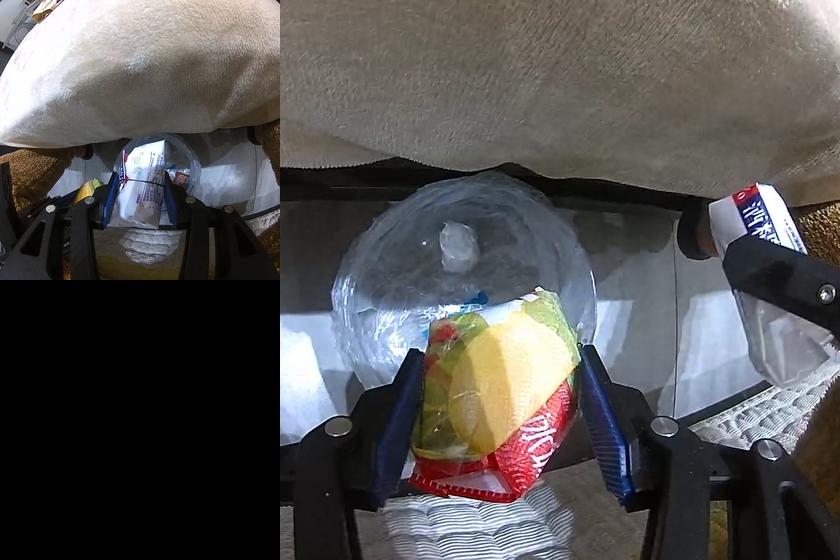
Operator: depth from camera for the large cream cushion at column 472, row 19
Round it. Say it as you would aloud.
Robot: Three inches
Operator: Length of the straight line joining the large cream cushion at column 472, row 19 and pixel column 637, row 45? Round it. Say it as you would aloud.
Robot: Two inches
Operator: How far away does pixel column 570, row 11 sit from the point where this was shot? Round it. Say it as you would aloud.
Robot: Three inches
